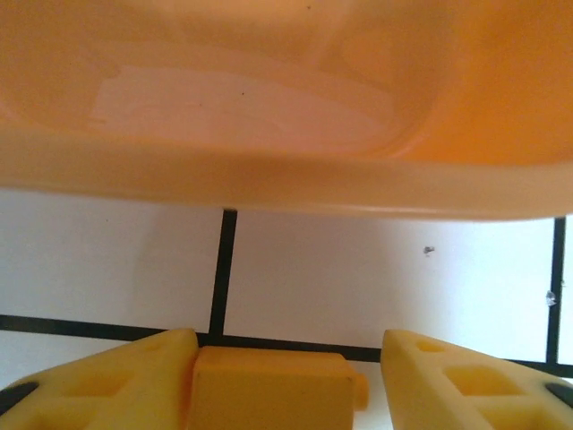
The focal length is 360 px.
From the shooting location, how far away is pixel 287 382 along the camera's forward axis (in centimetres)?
8.2

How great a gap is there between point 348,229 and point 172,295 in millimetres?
52

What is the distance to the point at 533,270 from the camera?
105 mm

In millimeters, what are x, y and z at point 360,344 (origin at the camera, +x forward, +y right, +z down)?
(99, 21, 36)

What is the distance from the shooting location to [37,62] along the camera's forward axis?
0.302 feet

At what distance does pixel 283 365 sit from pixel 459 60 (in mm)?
96

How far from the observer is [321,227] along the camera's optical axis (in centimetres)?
10.0

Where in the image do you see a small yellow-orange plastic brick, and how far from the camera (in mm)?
(269, 395), 82 mm

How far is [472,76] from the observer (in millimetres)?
96

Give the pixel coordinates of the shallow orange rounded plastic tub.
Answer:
(269, 170)

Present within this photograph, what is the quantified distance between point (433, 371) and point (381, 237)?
0.135 ft

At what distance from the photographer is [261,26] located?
0.323ft

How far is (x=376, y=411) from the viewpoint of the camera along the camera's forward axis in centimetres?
9.9

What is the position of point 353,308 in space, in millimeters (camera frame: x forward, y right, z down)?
(100, 19, 26)

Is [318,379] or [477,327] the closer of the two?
[318,379]

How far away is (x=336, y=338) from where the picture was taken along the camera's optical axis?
0.099m

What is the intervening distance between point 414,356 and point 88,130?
97 millimetres

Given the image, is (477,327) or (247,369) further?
(477,327)
